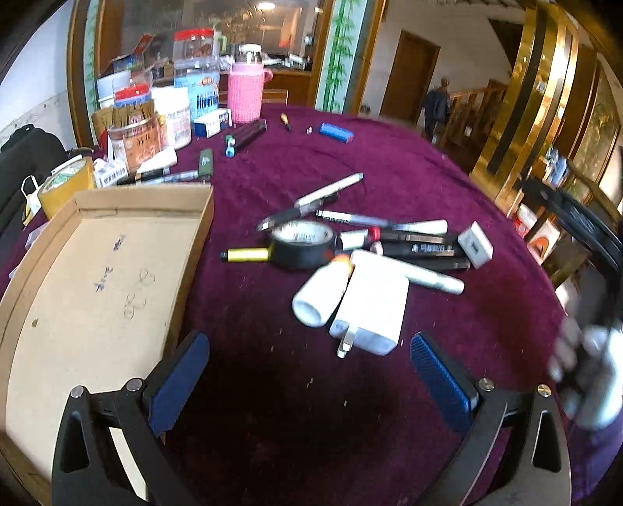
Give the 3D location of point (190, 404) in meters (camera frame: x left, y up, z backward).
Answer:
(0.074, -0.089, -0.116)

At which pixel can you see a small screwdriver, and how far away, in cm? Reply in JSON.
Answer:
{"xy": [285, 122], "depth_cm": 47.4}

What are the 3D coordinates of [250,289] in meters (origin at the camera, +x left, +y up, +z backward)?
(0.046, -0.022, -0.182)

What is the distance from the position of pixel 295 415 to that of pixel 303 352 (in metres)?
0.04

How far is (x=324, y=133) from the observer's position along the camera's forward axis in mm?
452

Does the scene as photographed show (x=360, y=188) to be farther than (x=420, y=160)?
No

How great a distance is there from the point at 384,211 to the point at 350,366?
203 millimetres

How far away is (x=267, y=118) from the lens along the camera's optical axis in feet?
1.61

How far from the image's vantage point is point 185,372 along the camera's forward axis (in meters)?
0.08

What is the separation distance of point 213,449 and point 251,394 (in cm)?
4.5

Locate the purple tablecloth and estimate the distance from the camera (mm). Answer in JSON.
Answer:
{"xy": [447, 164], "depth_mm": 481}

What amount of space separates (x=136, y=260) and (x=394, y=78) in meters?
5.13

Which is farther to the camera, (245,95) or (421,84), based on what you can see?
(421,84)

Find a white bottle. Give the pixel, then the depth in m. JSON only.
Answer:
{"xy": [323, 292], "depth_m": 0.159}

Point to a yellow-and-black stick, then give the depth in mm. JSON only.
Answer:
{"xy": [247, 255], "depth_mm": 198}

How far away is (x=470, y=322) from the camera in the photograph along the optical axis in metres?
0.19

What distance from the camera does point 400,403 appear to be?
0.14 meters

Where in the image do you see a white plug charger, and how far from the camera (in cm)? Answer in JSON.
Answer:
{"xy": [373, 308], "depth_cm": 15.3}

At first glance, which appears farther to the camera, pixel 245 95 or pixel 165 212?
pixel 245 95

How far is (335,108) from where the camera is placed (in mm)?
1214

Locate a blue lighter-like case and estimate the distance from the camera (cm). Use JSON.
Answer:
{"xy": [337, 132], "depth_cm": 44.4}

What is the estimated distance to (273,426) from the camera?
118mm

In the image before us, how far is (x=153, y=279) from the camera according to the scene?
0.17 m
